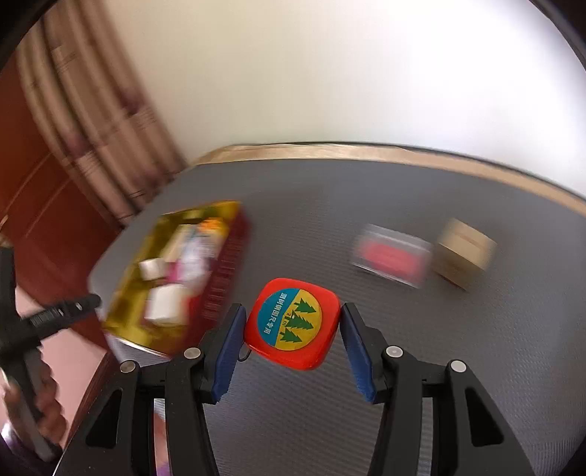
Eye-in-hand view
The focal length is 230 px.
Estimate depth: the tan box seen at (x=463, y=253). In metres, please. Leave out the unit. 0.166
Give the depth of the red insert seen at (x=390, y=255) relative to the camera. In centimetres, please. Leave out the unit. 21.9
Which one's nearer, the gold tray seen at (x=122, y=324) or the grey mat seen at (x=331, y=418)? grey mat
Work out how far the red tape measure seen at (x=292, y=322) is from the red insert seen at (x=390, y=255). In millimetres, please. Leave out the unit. 155
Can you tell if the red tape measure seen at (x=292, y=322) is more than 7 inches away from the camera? no
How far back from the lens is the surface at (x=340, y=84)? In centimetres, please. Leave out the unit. 37.0
